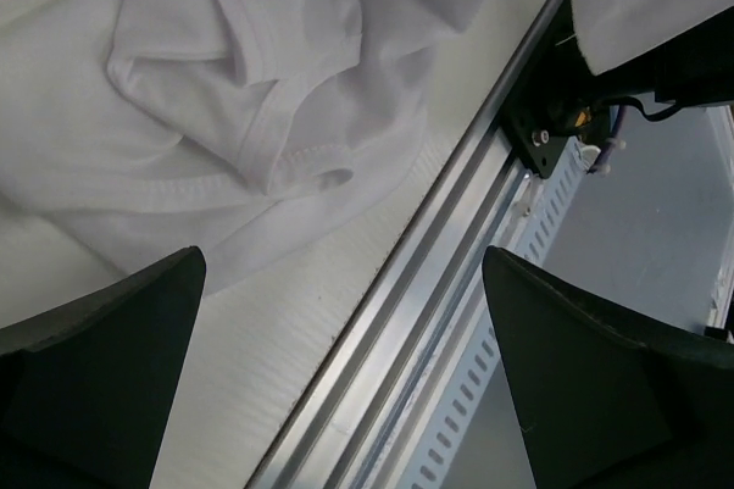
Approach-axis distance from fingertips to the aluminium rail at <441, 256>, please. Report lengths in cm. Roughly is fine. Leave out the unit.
8
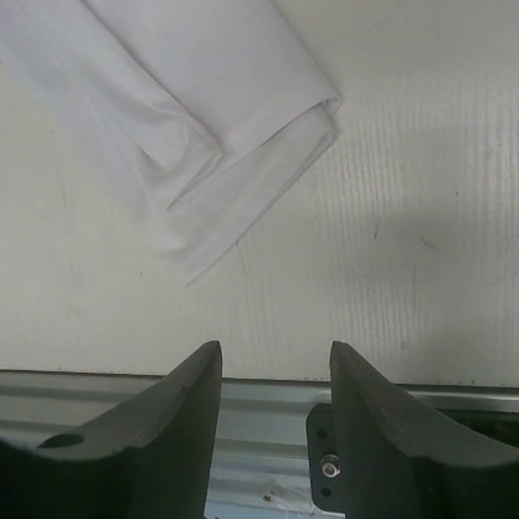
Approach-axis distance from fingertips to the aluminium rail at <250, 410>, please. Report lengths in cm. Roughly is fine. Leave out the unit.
6
